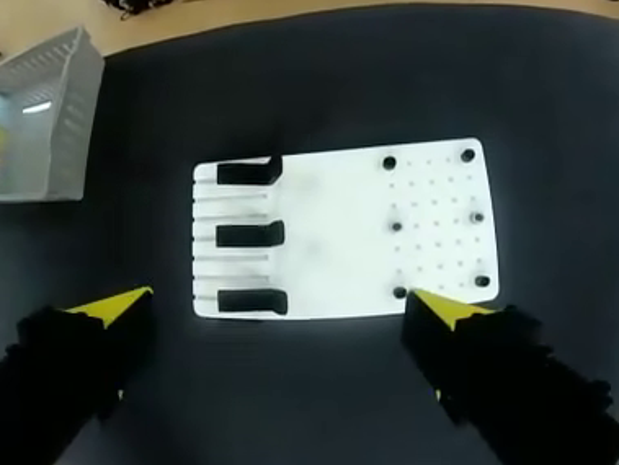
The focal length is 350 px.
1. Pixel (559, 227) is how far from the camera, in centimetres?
Roughly 29.3 centimetres.
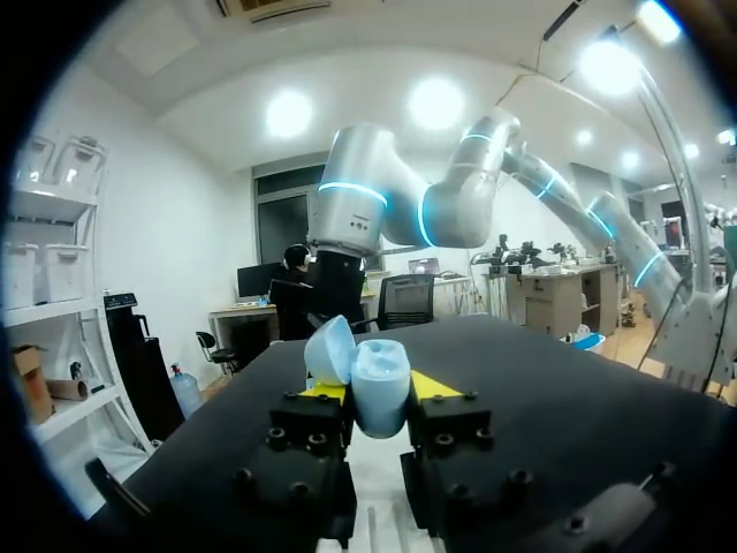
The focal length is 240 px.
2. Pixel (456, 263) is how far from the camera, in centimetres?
Roughly 278.8 centimetres.
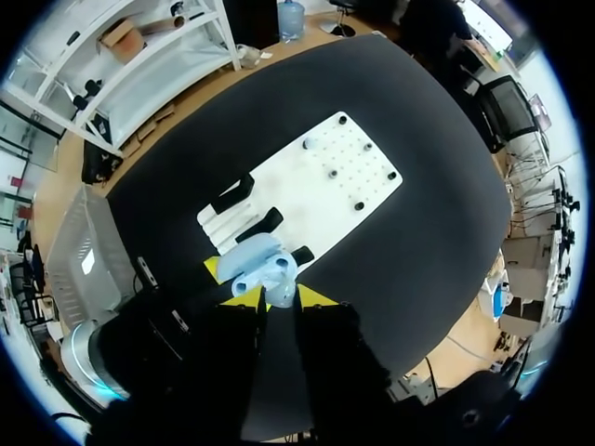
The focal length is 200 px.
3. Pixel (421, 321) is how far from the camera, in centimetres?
Roughly 25.5 centimetres.
